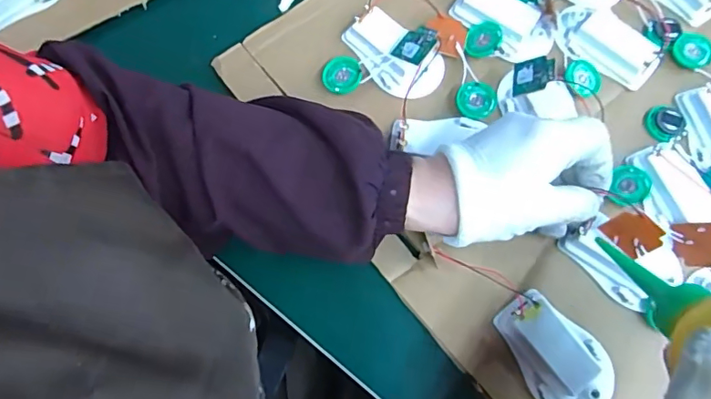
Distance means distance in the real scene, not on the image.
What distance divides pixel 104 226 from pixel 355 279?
0.17 metres

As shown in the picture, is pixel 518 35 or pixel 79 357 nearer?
pixel 79 357

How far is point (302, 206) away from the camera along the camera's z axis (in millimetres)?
287

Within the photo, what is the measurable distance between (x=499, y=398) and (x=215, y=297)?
190 mm

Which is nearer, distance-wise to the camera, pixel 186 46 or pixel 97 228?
pixel 97 228

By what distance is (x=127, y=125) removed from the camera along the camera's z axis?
0.28 meters

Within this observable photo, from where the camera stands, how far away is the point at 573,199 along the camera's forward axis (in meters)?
0.31

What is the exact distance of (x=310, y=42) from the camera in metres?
0.40

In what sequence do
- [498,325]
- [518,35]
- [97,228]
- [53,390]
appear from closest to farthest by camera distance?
[53,390], [97,228], [498,325], [518,35]

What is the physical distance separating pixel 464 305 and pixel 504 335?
0.03 m

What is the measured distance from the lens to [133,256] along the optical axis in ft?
0.72

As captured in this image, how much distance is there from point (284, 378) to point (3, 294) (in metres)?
0.24

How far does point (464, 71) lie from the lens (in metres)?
0.38

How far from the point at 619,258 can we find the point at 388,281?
140 millimetres

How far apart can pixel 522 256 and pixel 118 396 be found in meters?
0.26

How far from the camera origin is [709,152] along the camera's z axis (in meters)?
0.36

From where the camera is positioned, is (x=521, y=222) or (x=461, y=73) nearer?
(x=521, y=222)

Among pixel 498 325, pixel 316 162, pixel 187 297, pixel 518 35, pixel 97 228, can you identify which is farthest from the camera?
pixel 518 35

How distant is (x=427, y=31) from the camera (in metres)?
0.36

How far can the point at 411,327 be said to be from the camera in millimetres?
339

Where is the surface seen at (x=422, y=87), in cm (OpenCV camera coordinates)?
(5.0, -8.3, 38.0)

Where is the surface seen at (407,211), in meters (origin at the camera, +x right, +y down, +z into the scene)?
(0.029, 0.007, 0.292)

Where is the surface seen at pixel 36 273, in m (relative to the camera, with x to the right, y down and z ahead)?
(-0.116, 0.027, 0.186)
